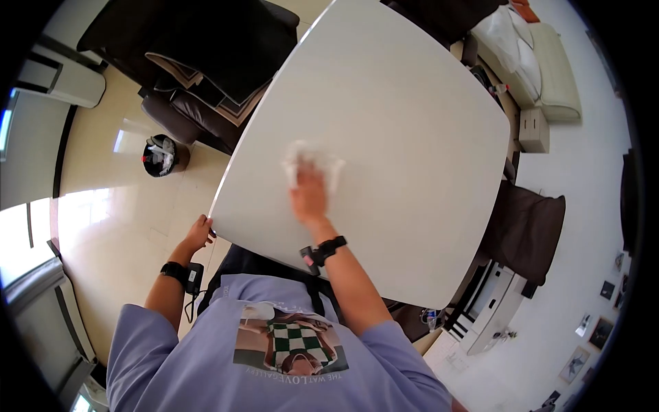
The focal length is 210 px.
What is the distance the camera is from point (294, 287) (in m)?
0.430

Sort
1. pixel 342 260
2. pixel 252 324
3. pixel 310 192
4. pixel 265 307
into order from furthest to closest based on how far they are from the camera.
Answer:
pixel 310 192 > pixel 342 260 > pixel 265 307 > pixel 252 324

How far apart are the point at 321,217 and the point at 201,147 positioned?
1.053 metres

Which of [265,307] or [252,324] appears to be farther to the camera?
[265,307]

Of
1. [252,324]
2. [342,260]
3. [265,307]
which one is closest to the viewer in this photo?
[252,324]

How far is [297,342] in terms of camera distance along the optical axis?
0.216m

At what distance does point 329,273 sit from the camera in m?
0.427

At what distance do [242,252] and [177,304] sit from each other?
283mm

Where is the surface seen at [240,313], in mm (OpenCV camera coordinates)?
(-103, 151, 248)

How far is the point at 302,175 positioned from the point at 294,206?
0.076 metres

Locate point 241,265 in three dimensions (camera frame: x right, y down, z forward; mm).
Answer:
(-190, 159, 505)

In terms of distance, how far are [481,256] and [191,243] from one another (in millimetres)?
1124

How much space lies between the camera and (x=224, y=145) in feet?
2.425

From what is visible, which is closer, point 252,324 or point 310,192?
point 252,324

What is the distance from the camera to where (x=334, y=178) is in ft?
1.738

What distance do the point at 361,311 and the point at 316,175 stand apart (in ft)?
1.086

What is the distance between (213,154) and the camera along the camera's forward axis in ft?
3.865

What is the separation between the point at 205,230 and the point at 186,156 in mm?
925

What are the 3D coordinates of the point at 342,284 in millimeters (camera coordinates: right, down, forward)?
(53, 157, 387)

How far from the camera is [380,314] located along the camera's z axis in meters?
0.330

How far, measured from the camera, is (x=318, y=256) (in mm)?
450

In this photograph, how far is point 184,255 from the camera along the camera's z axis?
39.1 centimetres
